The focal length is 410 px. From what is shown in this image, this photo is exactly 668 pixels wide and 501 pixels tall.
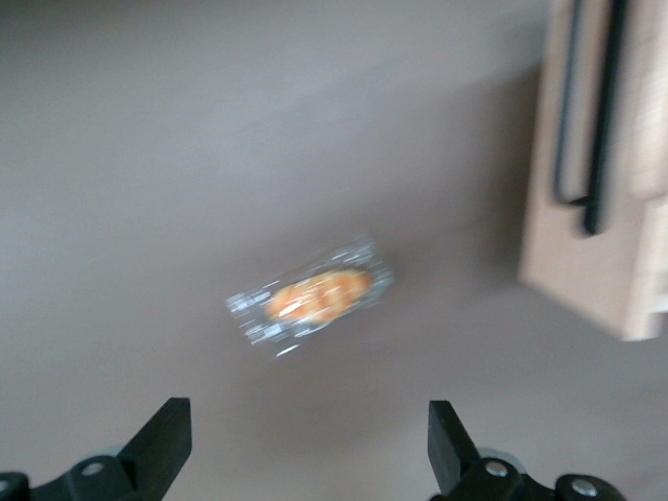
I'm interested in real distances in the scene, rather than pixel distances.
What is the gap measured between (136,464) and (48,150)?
1.726 ft

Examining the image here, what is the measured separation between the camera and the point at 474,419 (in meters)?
0.620

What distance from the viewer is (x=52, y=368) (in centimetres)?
56.9

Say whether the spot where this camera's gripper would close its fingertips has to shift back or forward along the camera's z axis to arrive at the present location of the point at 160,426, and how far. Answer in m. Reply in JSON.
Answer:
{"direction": "back", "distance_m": 0.037}

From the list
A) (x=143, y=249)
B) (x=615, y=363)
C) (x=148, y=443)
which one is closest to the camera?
(x=148, y=443)

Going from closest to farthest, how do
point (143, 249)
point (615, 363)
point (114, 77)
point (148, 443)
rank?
point (148, 443), point (114, 77), point (143, 249), point (615, 363)

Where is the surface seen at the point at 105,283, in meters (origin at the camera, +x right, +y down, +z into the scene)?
(-0.312, 0.037, 0.544)

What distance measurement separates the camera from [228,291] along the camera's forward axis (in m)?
0.556

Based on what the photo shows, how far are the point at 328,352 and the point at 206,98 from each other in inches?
14.76

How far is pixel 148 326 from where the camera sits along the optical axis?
56.1cm

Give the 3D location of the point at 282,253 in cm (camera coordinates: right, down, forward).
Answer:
(-7.4, -0.4, 54.7)

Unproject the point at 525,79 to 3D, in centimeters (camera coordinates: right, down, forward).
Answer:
(23.9, -22.3, 51.0)

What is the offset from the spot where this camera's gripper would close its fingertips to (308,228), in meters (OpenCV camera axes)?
(-0.026, -0.090, 0.377)

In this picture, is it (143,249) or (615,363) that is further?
(615,363)

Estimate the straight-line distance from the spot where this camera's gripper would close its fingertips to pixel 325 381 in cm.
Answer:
45.2

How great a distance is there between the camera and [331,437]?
0.619 m

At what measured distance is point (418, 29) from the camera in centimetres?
49.3

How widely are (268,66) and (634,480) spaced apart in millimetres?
841

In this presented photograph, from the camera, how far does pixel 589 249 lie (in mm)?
339

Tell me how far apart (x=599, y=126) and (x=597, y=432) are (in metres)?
0.538

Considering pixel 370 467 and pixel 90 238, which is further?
pixel 370 467

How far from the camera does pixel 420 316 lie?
1.902ft

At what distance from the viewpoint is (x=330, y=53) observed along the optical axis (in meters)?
0.496

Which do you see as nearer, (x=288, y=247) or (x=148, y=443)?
(x=148, y=443)

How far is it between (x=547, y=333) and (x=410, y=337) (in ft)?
0.674

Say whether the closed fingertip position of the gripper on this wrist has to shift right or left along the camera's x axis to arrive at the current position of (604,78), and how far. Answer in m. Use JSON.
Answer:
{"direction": "right", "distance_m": 0.216}

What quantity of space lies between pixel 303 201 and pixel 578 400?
20.45 inches
